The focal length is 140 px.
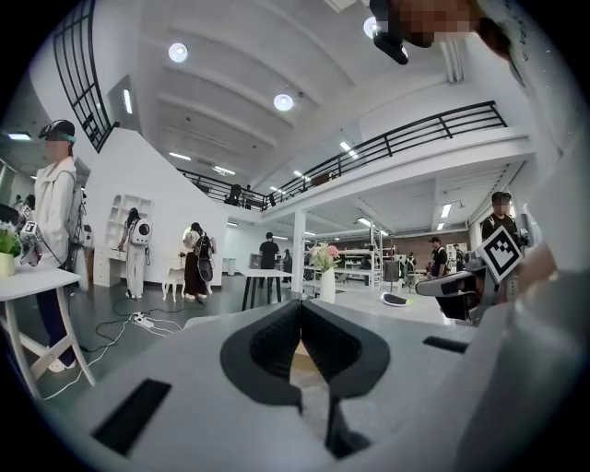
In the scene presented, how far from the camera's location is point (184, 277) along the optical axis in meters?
2.129

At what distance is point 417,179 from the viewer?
1.882 meters

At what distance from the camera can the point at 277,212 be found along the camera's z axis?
466.4cm

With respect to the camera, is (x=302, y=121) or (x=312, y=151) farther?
(x=312, y=151)

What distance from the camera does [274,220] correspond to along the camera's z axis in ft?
17.070

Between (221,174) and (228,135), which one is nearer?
(228,135)

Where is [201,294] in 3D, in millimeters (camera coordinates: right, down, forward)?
(-1857, 1203, 2274)

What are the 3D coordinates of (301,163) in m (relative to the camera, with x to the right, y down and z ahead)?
(0.259, -3.500, 6.584)

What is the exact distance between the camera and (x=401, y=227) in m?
5.264

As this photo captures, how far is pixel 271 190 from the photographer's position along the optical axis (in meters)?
8.906

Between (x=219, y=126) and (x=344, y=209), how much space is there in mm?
5819

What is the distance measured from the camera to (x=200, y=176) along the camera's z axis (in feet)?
13.623

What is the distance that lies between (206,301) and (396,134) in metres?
5.096

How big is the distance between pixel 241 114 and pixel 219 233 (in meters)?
4.554

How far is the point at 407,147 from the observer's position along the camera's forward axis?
80.34 inches

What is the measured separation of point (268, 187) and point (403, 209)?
293.25 inches

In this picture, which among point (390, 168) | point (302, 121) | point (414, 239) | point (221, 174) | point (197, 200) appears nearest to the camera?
point (390, 168)

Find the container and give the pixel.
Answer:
(301, 366)
